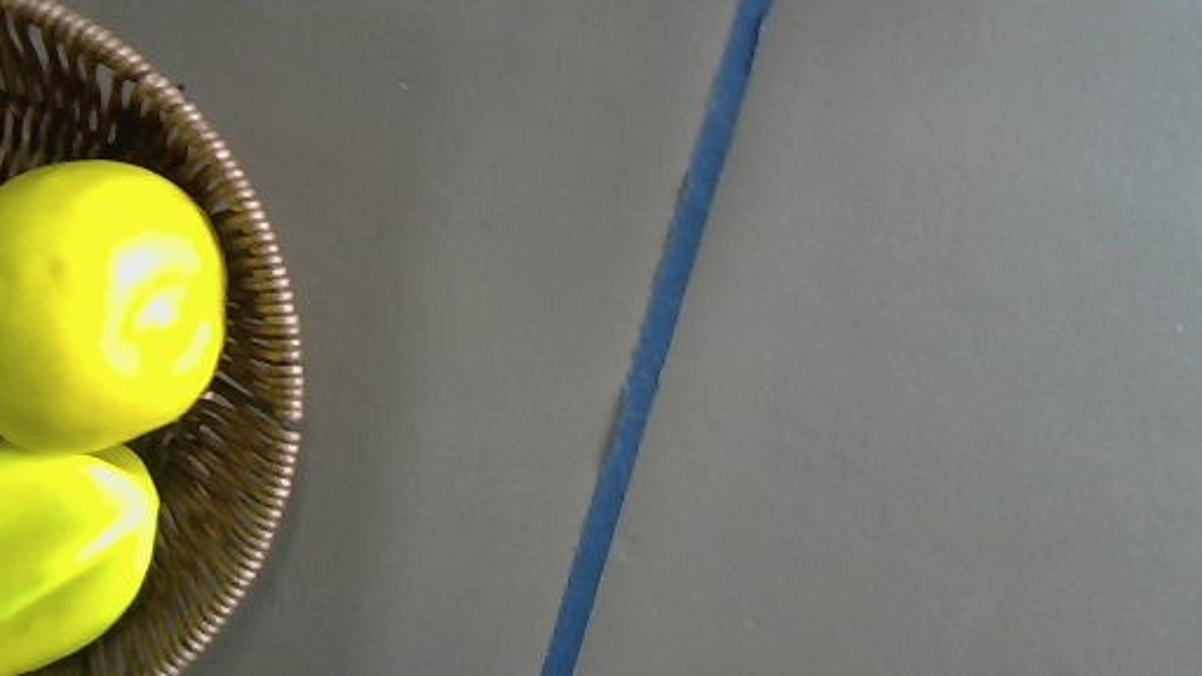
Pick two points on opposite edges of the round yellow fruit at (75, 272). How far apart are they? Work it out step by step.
Actual size: about 7.3 cm
Edge pixels: (49, 168), (117, 441)
Size in the image = sqrt((117 - 49)^2 + (441 - 168)^2) = 281 px
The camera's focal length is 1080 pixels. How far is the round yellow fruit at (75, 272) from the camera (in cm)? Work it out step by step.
Distance from the camera = focal length * actual size / size in the image = 1080 * 7.3 / 281 = 28.1 cm
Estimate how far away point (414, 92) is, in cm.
33.8
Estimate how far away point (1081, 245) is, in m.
0.34
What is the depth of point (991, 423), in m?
0.35
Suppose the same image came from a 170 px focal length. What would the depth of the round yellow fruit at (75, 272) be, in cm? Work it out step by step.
Distance from the camera = focal length * actual size / size in the image = 170 * 7.3 / 281 = 4.4 cm
